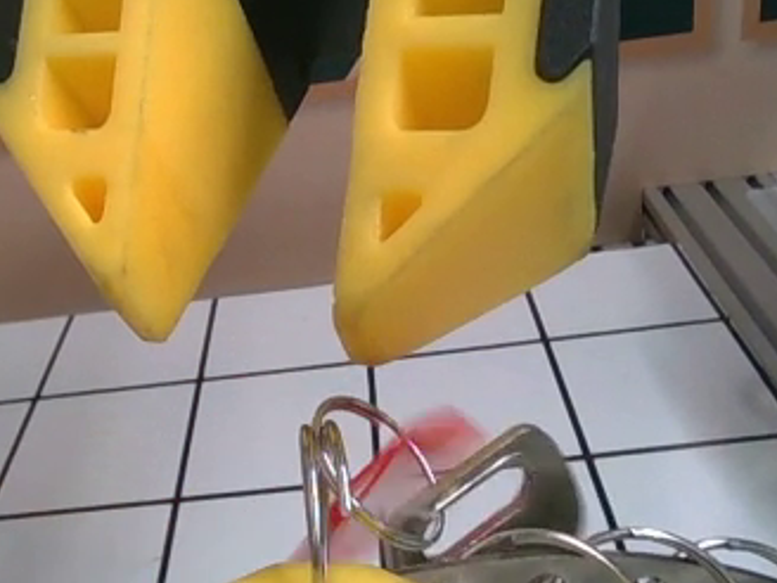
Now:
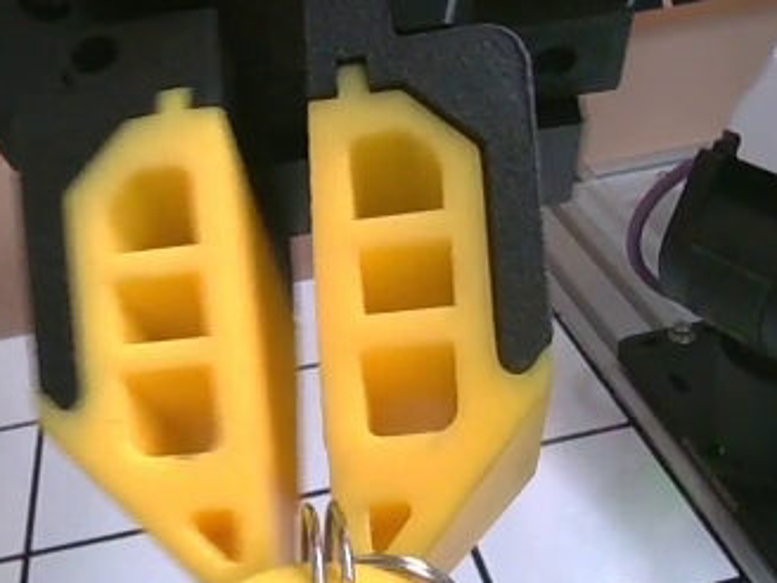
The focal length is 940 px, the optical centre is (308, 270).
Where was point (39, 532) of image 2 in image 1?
[188, 480]
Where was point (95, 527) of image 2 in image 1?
[243, 481]
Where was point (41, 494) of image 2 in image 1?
[193, 448]
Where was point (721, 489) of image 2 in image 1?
out of view
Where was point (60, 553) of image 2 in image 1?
[205, 502]
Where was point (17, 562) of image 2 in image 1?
[168, 506]
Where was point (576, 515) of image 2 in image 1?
[731, 518]
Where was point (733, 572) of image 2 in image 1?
out of view
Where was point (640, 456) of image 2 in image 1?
out of view
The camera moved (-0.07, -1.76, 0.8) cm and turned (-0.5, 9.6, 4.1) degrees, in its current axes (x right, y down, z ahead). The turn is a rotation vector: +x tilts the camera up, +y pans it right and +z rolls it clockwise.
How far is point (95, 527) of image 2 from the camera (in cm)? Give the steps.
In image 1: (243, 481)
Lens distortion: small
Without the rotation = (243, 481) rotated by (0.5, -9.6, -4.1) degrees = (97, 487)
Parallax in y = 487 - 527 = -40 px
Pixels from centre = 487 - 270 = 217 px
Depth = (focal length · move down - pixels from centre · move ahead) / parallax = (940 · (-1.76) - 217 · 0.8) / (-40) = (-1654.4 - 173.6) / (-40) = -1828 / (-40) = 45.7 cm
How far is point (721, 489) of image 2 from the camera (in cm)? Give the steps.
In image 1: out of view, so can't triangulate
Estimated depth ≈ 41.1 cm
